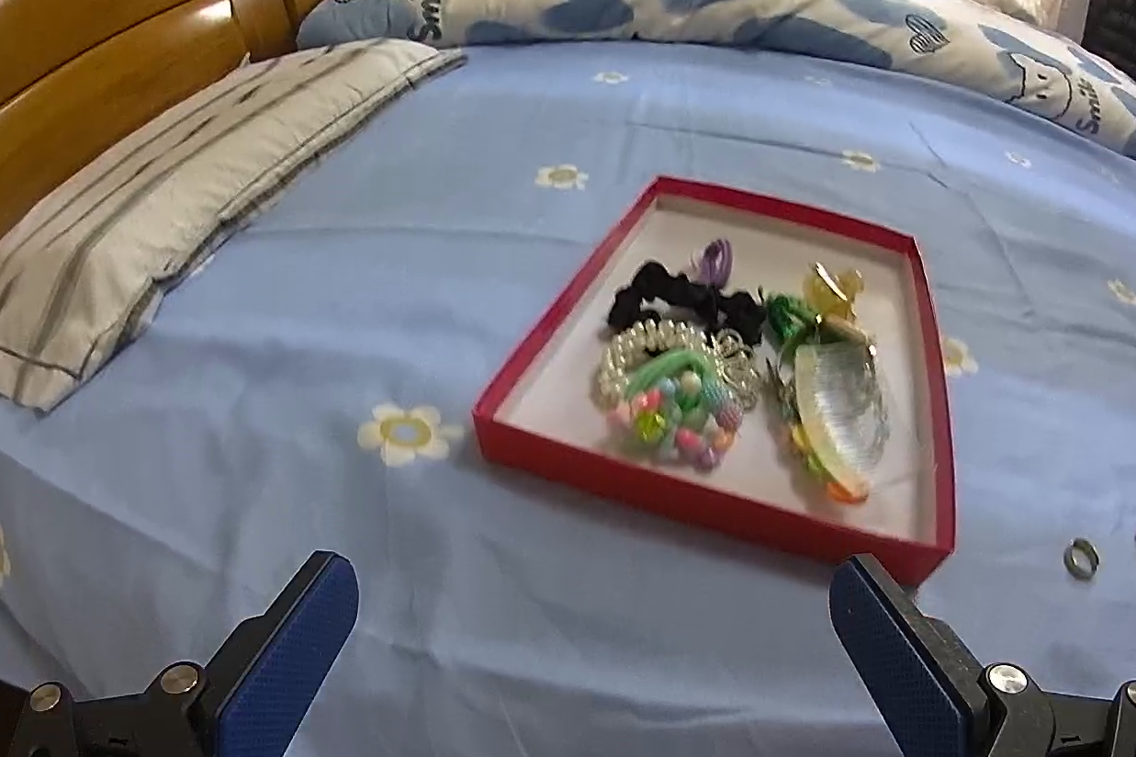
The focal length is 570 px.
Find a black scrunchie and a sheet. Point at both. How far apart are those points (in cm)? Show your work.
Black scrunchie: pixel (739, 311), depth ≈ 31.2 cm
Sheet: pixel (581, 714), depth ≈ 17.3 cm
Gap across the image ≈ 18.0 cm
Depth gap = 31.2 − 17.3 = 13.9 cm
Distance = √(gap across the image² + depth gap²) = √(18.0² + 13.9²) = 22.7 cm
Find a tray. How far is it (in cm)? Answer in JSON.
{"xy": [770, 245], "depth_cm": 40.1}
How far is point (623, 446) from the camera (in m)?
0.262
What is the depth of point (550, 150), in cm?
51.0
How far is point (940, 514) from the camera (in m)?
0.211
